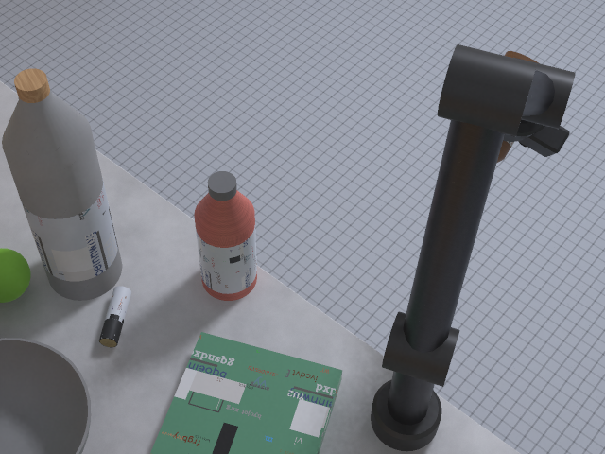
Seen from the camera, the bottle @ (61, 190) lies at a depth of 95.2 centimeters.
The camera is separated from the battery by 107.2 centimeters.
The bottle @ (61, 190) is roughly 8.4 centimeters across.
